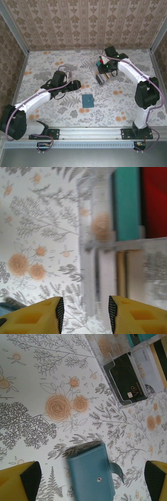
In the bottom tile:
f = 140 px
[request] Tool tip moves 0.05 m along its heading. Still short of the holder at <90, 475> afterwards? Write 1 for yes and 0 for no.
[reply] 1
[request] Sideways adjustment for the cards at <127, 381>?
[reply] 0.070 m to the right
[request] in gripper frame, up/down to the cards at <127, 381>?
[reply] 0.021 m up
[request] What is the remaining forward travel for the fingers to reach the cards at <127, 381>?
[reply] 0.197 m
